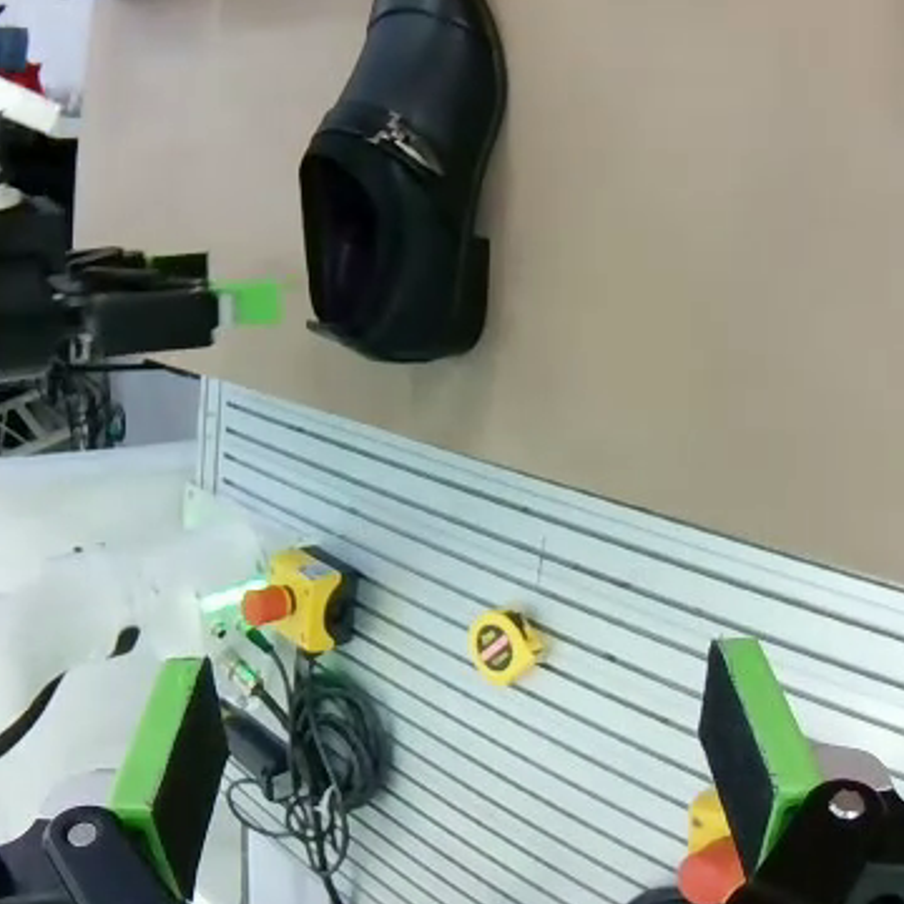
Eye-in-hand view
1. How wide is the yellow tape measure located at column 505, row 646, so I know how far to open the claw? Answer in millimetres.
about 61 millimetres
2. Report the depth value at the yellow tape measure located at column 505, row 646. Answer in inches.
about 28.2 inches
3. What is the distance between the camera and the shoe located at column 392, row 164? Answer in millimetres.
about 489 millimetres
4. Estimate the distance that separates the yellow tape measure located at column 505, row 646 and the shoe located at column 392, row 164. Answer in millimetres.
about 405 millimetres
